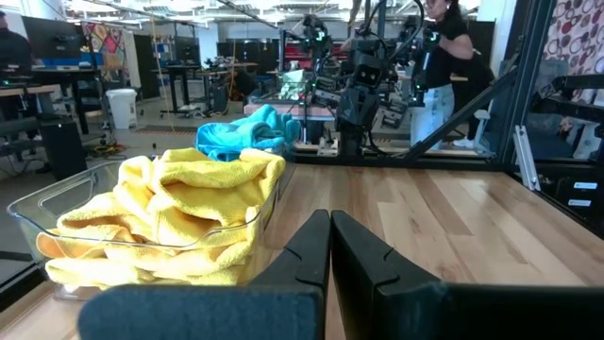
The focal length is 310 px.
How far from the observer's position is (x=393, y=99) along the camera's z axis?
22.97 inches

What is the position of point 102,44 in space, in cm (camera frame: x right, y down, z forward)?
(-295.4, -187.1, 443.0)

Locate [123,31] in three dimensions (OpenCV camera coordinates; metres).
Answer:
(-2.789, -2.174, 4.666)

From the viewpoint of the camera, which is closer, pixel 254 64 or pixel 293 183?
pixel 293 183

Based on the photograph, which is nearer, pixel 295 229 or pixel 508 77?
pixel 295 229

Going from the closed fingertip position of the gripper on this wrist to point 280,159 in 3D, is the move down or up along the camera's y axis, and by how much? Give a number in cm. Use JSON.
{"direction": "up", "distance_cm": 3.6}

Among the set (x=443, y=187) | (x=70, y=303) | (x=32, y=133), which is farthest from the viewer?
(x=32, y=133)

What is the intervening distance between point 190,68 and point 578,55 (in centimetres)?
490.3

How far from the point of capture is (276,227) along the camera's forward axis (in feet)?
1.56

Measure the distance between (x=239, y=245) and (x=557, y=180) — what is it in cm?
77.1

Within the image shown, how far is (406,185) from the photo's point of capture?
0.64 m

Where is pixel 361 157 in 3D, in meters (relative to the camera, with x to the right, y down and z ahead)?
(0.142, -0.038, 0.749)

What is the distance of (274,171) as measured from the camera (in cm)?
36.2

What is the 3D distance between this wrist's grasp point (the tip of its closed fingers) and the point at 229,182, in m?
0.24

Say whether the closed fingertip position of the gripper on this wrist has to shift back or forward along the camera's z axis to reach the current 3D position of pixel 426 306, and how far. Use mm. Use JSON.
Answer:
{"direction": "back", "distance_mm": 68}

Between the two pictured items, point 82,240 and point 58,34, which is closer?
point 82,240

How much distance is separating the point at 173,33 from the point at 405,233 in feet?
17.72

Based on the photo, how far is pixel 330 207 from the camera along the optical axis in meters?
0.54

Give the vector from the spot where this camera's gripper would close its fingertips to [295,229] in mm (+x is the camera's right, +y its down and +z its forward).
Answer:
(-22, 68, 358)

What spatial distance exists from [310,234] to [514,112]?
75.7 centimetres

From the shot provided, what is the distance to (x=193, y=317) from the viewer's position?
0.116ft

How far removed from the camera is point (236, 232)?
28.8cm

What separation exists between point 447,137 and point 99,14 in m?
5.20

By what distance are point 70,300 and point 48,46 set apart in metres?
4.59

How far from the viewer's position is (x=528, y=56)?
61.8 cm

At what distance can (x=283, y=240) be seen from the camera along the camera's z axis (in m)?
0.44

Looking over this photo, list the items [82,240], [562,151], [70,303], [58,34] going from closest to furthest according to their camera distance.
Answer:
[82,240] < [70,303] < [562,151] < [58,34]
